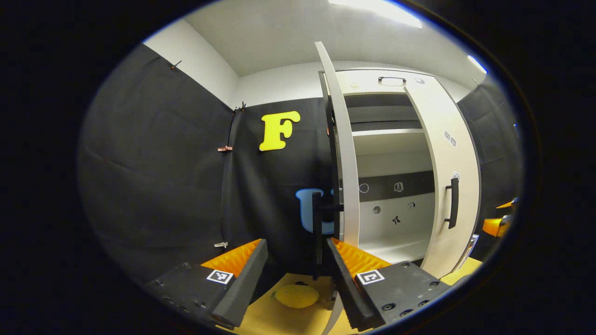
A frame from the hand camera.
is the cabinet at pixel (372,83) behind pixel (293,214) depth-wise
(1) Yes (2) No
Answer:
(2) No
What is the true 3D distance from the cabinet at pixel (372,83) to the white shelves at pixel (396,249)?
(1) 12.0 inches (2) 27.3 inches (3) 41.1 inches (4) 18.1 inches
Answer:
(2) 27.3 inches
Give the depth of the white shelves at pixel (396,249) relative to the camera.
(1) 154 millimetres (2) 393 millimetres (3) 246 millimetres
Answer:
(2) 393 millimetres
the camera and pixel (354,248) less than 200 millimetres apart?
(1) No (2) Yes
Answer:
(2) Yes
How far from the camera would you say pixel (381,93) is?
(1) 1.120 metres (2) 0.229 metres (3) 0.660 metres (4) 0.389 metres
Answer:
(4) 0.389 metres
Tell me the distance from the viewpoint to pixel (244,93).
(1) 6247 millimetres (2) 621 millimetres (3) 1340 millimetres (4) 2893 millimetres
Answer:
(3) 1340 millimetres
